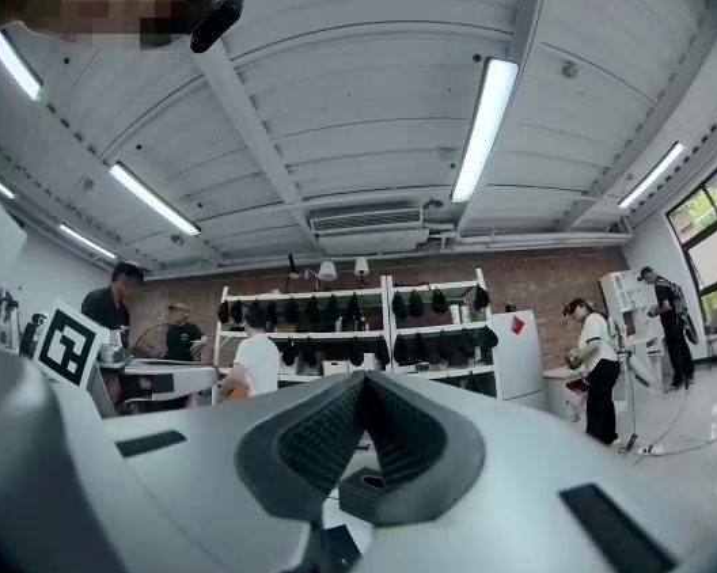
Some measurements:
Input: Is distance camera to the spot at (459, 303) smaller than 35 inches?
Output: no
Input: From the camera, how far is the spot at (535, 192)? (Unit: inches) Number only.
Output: 73.0
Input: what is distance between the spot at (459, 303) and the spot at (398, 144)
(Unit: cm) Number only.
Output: 170.6
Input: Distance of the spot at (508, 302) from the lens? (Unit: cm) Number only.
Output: 234.9
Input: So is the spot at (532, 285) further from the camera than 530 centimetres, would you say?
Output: no
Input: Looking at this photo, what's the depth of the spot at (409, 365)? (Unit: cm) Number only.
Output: 194.0
